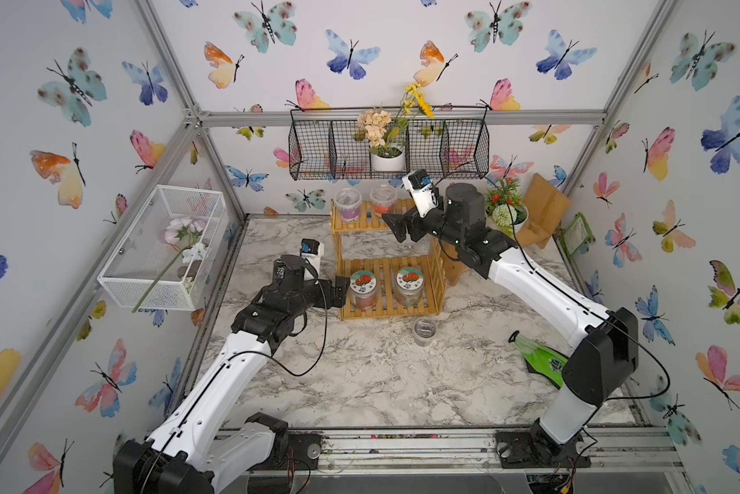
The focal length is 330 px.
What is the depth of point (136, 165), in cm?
77.3
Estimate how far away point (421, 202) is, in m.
0.678
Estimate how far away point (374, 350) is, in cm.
90.9
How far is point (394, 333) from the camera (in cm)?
94.5
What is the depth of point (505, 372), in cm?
87.1
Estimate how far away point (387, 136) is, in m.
0.884
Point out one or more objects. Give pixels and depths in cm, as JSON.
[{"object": "dark seed plastic jar", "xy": [425, 328], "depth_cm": 88.8}, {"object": "red seed plastic jar", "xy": [382, 198], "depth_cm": 80.2}, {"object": "purple seed plastic jar", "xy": [348, 201], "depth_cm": 79.9}, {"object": "white pot peach flowers", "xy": [386, 135], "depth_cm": 87.8}, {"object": "pink artificial flower stem", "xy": [184, 232], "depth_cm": 75.8}, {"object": "bamboo two-tier shelf", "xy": [407, 285], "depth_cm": 91.9}]
